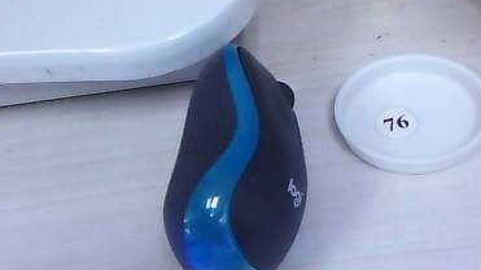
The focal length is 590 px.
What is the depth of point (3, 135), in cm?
28.5
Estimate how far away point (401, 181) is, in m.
0.24
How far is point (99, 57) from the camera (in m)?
0.24
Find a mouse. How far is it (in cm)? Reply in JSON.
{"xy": [235, 197], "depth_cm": 18.5}
